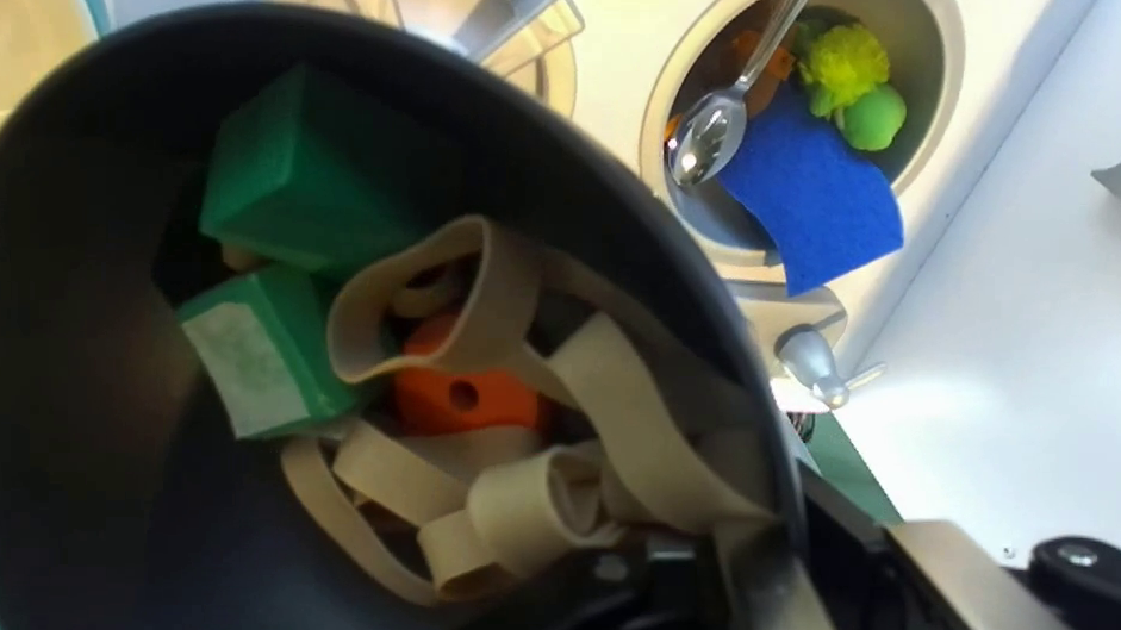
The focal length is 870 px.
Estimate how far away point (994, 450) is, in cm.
47.3
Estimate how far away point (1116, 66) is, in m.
0.41
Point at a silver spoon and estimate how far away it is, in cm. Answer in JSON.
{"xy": [710, 133], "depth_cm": 42.2}
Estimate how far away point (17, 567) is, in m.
0.18
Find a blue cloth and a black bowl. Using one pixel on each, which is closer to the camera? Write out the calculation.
Blue cloth: pixel (810, 187), depth ≈ 44.2 cm
Black bowl: pixel (197, 625), depth ≈ 20.2 cm
Comparison: 20.2 < 44.2
Closer: black bowl
